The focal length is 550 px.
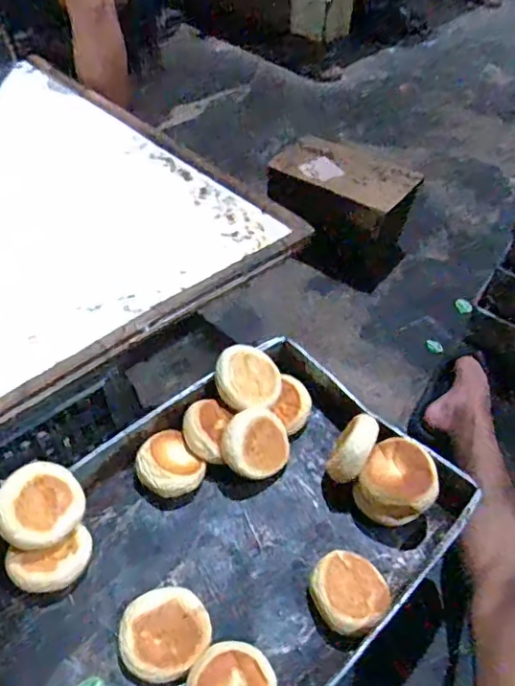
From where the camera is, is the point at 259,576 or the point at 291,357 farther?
the point at 291,357

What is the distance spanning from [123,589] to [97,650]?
0.230 ft

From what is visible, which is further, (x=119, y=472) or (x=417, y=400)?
(x=417, y=400)

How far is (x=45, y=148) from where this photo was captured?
1112 mm

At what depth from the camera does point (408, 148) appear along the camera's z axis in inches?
52.75

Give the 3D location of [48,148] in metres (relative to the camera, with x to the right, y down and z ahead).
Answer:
(-0.416, -0.386, 1.111)

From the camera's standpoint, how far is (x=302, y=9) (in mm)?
1797

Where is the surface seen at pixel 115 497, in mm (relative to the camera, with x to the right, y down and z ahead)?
(-187, 204, 711)

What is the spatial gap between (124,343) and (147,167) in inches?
18.32

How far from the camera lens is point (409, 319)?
1.199 meters

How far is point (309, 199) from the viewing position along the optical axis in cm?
125.2

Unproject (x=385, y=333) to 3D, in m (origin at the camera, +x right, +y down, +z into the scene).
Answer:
(0.275, -0.018, 1.198)

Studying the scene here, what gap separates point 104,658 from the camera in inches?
23.42

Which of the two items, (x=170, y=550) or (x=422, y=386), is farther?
(x=422, y=386)

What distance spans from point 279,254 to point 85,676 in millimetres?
603

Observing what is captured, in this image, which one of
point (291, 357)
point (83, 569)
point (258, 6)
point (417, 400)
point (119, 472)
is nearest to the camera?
point (83, 569)

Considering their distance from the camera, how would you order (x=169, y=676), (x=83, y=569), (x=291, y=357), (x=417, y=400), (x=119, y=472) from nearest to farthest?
(x=169, y=676), (x=83, y=569), (x=119, y=472), (x=291, y=357), (x=417, y=400)

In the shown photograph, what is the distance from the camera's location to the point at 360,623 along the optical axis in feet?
1.953

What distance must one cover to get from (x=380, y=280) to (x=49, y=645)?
967 mm

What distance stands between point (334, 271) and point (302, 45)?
3.036ft

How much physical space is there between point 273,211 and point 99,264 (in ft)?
0.981

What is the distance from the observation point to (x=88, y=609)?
62.4 cm

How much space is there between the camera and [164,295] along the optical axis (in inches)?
30.95
